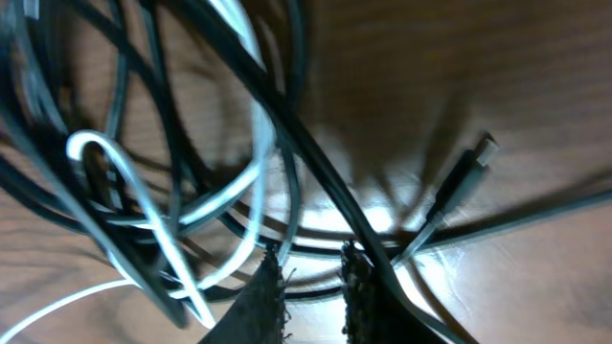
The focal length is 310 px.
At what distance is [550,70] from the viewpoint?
0.087 m

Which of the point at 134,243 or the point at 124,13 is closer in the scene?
the point at 124,13

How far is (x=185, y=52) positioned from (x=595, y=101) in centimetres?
12.7

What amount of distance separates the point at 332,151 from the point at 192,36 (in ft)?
0.201

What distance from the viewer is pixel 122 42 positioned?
0.107 m

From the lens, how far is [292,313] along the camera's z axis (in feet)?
0.473

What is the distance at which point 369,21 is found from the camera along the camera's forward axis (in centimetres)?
9.1

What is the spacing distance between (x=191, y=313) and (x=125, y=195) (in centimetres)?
6.9

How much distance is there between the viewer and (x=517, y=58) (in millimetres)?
88

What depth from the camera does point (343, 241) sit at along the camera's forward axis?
12.3 centimetres

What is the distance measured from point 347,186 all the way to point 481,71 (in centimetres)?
5.5

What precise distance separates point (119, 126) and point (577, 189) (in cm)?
16.4

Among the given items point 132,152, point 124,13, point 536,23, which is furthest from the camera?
point 132,152

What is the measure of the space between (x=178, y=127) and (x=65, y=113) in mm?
50

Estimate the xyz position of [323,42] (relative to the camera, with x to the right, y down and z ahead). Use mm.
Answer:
(5, -40, 96)

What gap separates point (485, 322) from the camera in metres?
0.125

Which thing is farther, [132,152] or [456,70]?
[132,152]

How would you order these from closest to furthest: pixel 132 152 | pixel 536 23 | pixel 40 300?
pixel 536 23, pixel 132 152, pixel 40 300

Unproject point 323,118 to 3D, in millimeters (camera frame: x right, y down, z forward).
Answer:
(6, -18, 105)

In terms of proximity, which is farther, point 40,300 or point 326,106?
point 40,300

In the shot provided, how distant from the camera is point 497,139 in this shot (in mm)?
97

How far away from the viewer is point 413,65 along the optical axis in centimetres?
9.4

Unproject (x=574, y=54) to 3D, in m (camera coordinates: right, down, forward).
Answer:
(0.073, -0.032, 0.085)
